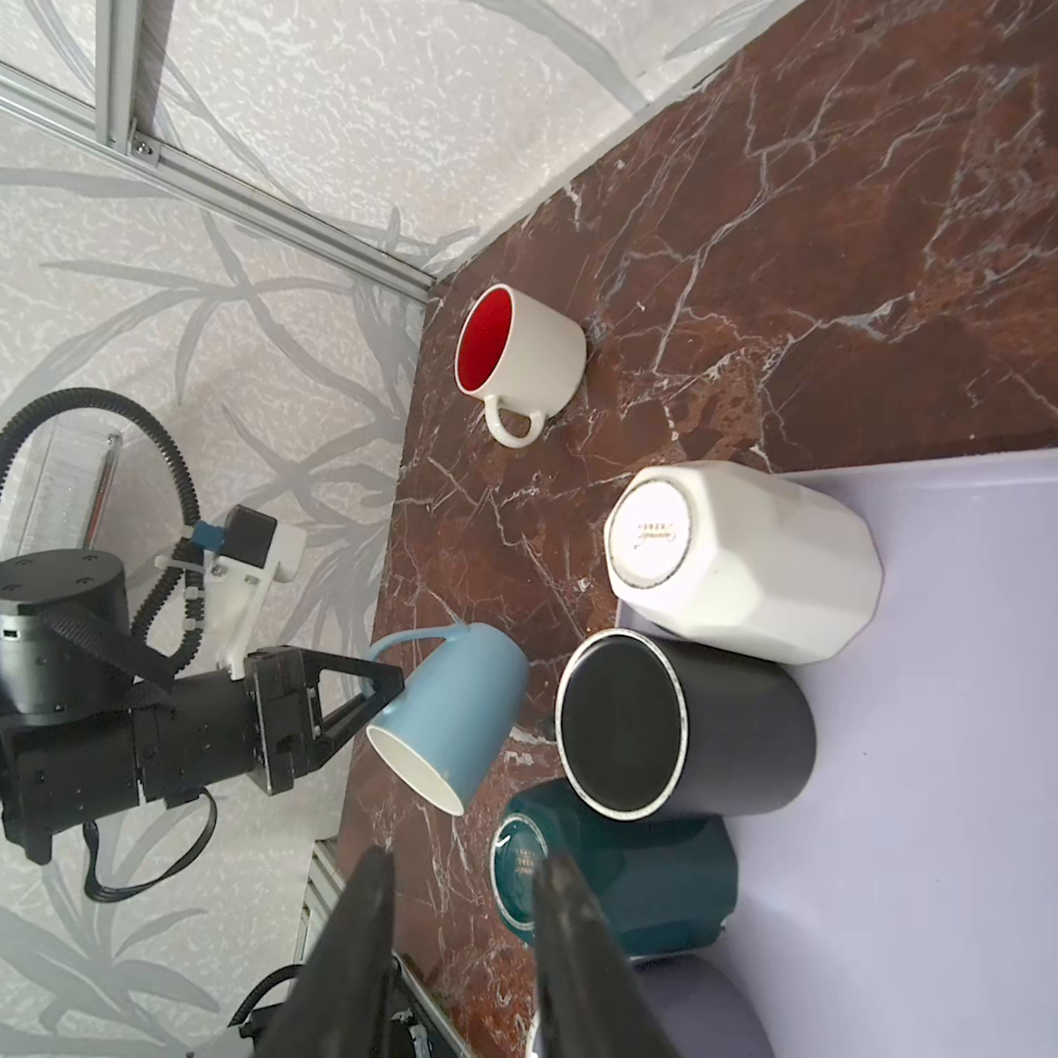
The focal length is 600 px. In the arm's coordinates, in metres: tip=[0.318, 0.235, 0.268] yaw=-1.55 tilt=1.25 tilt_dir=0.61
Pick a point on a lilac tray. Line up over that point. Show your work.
Lilac tray: at (1033, 875)
Where the gripper would land: (1048, 847)
Gap right in the picture: about -0.007 m
Gap up in the picture: about -0.009 m
Picture right, in the arm's axes = (cos(yaw), sin(yaw)) = (cos(-1.55), sin(-1.55)) = (0.021, -1.000)
Picture up, in the arm's axes = (-sin(yaw), cos(yaw)) = (1.000, 0.021)
Move = gap right * picture right + gap up * picture up = -0.007 * (0.021, -1.000) + (-0.009) * (1.000, 0.021) = (-0.009, 0.007) m
Goal = tip + move = (0.318, 0.235) + (-0.009, 0.007) = (0.309, 0.242) m
Length of the move = sqrt((-0.009)^2 + 0.007^2) = 0.011 m
Lined up already (within 0.02 m)? 0.011 < 0.02, so yes
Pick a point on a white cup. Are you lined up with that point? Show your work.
White cup: at (521, 343)
Where the gripper would land: (1048, 847)
Gap right in the picture: about -0.183 m
Gap up in the picture: about 0.323 m
Picture right, in the arm's axes = (cos(yaw), sin(yaw)) = (cos(-1.55), sin(-1.55)) = (0.021, -1.000)
Picture up, in the arm's axes = (-sin(yaw), cos(yaw)) = (1.000, 0.021)
Move = gap right * picture right + gap up * picture up = -0.183 * (0.021, -1.000) + 0.323 * (1.000, 0.021) = (0.319, 0.190) m
Goal = tip + move = (0.318, 0.235) + (0.319, 0.190) = (0.637, 0.425) m
Length of the move = sqrt(0.319^2 + 0.190^2) = 0.371 m
Lined up (within 0.02 m)? 0.371 >= 0.02, so no
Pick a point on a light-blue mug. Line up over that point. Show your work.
Light-blue mug: at (439, 733)
Where the gripper would land: (1048, 847)
Gap right in the picture: about -0.246 m
Gap up in the picture: about 0.059 m
Picture right, in the arm's axes = (cos(yaw), sin(yaw)) = (cos(-1.55), sin(-1.55)) = (0.021, -1.000)
Picture up, in the arm's axes = (-sin(yaw), cos(yaw)) = (1.000, 0.021)
Move = gap right * picture right + gap up * picture up = -0.246 * (0.021, -1.000) + 0.059 * (1.000, 0.021) = (0.054, 0.247) m
Goal = tip + move = (0.318, 0.235) + (0.054, 0.247) = (0.372, 0.482) m
Length of the move = sqrt(0.054^2 + 0.247^2) = 0.253 m
Lined up already (within 0.02 m)? 0.253 >= 0.02, so no
